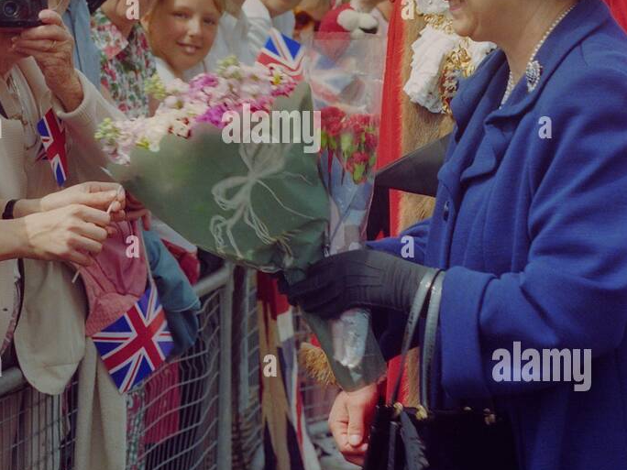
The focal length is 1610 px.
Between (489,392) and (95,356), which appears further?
(95,356)

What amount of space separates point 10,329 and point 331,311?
1047 mm

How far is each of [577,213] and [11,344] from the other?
1574 millimetres

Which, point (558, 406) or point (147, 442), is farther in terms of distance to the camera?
point (147, 442)

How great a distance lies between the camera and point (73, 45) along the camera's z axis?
13.3ft

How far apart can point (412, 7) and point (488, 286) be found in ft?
5.29

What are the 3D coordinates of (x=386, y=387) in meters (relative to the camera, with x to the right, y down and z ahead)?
(0.15, 0.32, 3.37)

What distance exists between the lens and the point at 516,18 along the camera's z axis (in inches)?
118

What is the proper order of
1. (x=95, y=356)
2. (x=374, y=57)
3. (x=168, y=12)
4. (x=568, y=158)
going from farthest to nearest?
1. (x=168, y=12)
2. (x=95, y=356)
3. (x=374, y=57)
4. (x=568, y=158)

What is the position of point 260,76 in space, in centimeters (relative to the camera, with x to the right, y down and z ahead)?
(-10, -29, 294)

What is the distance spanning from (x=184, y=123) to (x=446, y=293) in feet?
1.85

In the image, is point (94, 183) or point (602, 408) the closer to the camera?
point (602, 408)

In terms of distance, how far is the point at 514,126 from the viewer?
9.74ft

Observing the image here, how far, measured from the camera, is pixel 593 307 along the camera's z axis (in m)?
2.75

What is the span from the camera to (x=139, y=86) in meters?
4.88

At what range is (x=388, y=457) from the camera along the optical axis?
3.08 metres

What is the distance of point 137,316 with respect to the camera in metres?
4.15

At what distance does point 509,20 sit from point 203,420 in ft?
8.08

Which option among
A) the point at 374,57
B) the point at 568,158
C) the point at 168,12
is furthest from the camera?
the point at 168,12

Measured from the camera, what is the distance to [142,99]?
4.85 m

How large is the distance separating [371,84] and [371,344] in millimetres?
561

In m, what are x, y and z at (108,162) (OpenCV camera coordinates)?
(-0.45, -0.16, 3.54)

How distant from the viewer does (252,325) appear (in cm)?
591
